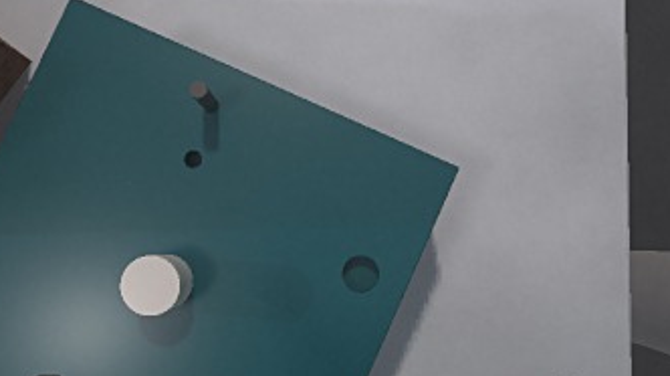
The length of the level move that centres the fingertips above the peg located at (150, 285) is 4 cm.
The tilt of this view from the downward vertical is 5 deg.
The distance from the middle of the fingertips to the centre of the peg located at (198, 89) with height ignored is 7 cm.
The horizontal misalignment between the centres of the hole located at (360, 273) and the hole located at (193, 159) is 6 cm.
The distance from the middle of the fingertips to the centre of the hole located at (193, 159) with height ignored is 6 cm.
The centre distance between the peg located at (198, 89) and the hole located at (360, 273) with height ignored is 7 cm.
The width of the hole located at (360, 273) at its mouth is 1 cm.
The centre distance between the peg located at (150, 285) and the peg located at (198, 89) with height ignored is 5 cm.
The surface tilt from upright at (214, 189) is 90 deg.
